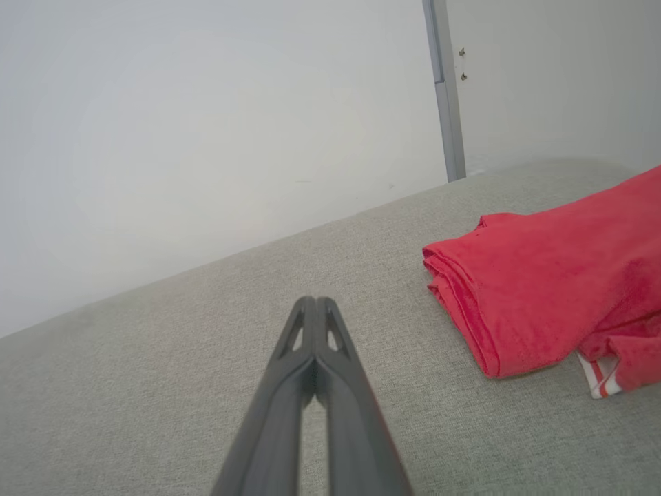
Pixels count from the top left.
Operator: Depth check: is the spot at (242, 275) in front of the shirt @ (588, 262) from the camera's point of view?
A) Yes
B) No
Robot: B
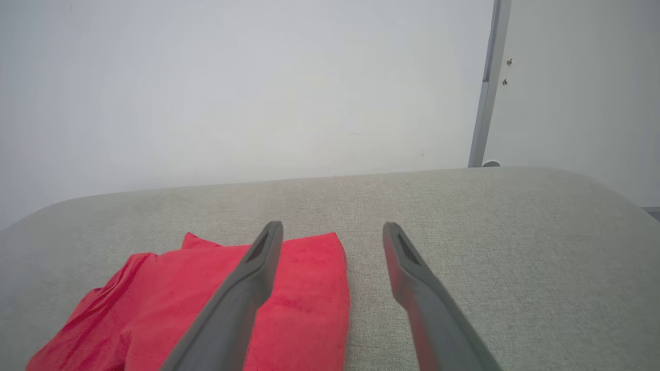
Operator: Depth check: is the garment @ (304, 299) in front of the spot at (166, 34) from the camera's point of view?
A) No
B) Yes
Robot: B
